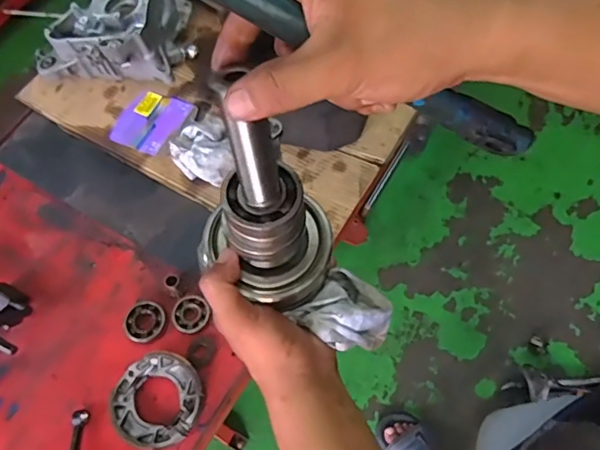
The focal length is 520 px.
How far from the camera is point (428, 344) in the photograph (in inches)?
54.43

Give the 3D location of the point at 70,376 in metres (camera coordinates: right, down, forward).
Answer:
(-0.322, 0.213, 0.724)

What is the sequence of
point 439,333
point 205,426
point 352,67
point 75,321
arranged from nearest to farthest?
point 352,67
point 205,426
point 75,321
point 439,333

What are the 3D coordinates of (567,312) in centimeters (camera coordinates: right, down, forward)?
(73.0, 23.9, 141.5)

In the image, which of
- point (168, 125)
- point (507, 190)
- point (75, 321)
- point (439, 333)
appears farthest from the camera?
point (507, 190)

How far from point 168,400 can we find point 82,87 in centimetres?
57.6

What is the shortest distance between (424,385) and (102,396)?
877 millimetres

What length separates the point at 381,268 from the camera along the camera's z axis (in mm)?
1462

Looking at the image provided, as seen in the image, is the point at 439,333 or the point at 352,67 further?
the point at 439,333

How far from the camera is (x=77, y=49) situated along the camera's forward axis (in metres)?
0.844

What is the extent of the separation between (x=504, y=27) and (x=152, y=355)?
2.029 ft

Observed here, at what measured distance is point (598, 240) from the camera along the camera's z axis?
1.490m

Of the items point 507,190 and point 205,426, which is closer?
point 205,426

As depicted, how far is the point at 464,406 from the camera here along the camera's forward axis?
4.262ft

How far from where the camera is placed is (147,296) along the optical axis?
0.771 metres

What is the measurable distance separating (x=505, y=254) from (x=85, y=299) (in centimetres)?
116.5

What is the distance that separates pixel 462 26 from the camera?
238mm

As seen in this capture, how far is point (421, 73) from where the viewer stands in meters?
0.244

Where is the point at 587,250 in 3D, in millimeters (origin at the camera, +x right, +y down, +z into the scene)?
(822, 74, 1487)

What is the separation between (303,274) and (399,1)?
0.714ft

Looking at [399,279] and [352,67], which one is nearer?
[352,67]

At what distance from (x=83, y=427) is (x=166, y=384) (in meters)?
0.120

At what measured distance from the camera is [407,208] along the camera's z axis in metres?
1.546
